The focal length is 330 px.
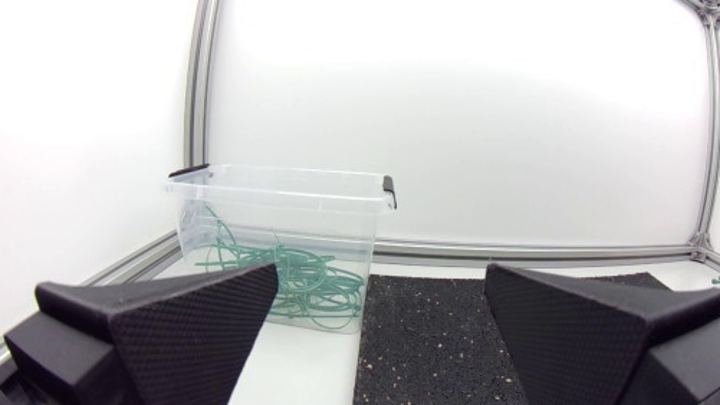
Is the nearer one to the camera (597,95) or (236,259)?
(236,259)

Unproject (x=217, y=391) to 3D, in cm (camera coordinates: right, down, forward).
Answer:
(-3.8, 5.0, 7.0)

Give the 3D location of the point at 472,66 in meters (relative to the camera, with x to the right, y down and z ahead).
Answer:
(0.213, -0.260, 0.559)

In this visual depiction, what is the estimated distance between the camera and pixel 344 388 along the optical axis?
0.926 feet

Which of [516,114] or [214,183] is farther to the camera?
[516,114]

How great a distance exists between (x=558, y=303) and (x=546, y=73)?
652 millimetres

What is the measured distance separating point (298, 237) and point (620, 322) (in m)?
0.325

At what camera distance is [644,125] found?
1.776 ft

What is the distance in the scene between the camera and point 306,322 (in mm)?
381

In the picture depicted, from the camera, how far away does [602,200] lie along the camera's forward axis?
1.947 feet

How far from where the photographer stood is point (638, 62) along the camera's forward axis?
19.96 inches

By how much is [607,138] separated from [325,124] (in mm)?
615

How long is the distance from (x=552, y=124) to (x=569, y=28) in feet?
0.738

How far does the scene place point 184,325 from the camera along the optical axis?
59 millimetres

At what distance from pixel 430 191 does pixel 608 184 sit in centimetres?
42.9

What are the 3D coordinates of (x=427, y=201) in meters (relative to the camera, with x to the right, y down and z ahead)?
(0.132, -0.001, 0.628)

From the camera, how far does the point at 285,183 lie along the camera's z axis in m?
0.504

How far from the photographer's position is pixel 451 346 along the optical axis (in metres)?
0.339

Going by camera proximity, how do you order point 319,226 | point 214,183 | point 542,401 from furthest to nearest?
point 214,183
point 319,226
point 542,401

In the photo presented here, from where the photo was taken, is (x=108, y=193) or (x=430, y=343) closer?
(x=430, y=343)

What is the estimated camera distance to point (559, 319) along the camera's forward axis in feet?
0.202

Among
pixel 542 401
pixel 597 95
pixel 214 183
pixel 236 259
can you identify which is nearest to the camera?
pixel 542 401

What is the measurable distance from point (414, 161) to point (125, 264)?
1.783 ft
